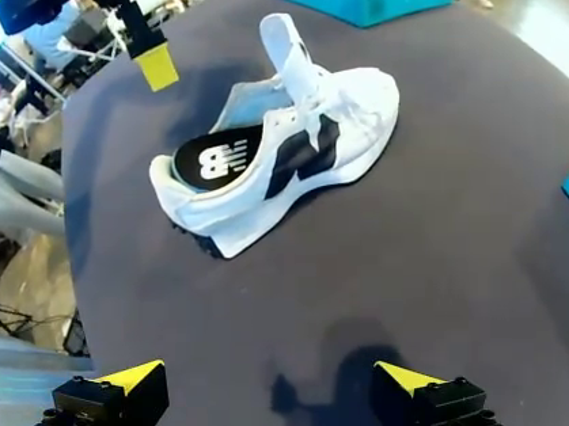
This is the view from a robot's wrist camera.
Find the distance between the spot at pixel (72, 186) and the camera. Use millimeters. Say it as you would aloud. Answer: four hundred fifty-two millimetres
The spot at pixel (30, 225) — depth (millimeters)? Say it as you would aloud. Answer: one thousand one hundred ten millimetres
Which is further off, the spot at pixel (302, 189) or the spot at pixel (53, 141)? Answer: the spot at pixel (53, 141)
